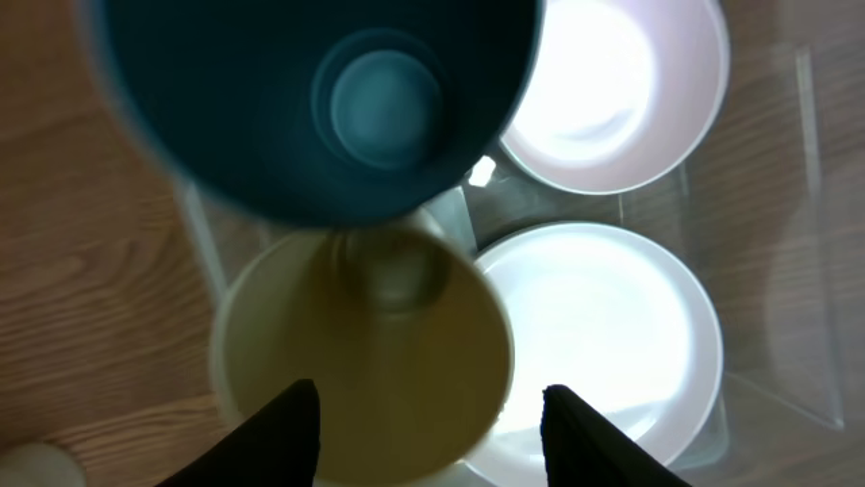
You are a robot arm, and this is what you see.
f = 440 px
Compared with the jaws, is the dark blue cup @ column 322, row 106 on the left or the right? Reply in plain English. Measured against the claw, the dark blue cup @ column 322, row 106 lies left.
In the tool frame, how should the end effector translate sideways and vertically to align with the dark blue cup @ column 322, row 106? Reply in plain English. To line the gripper up with the dark blue cup @ column 322, row 106 in its own frame, it should move 6.0 centimetres left and 3.5 centimetres up.
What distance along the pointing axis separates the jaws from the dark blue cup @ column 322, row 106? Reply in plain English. For the fingertips to be even with the dark blue cup @ column 322, row 106, the arm must advance 17.5 centimetres.
